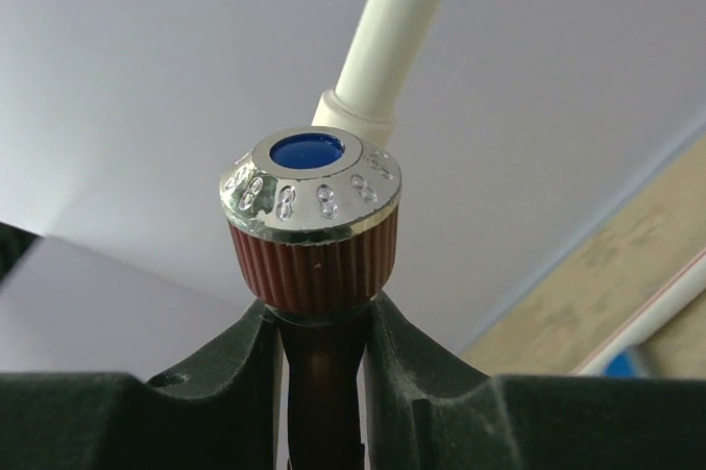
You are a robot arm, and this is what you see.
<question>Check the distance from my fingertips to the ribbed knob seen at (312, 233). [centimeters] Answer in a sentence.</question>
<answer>The Euclidean distance from the gripper fingertips to the ribbed knob seen at (312, 233) is 6.7 cm.</answer>
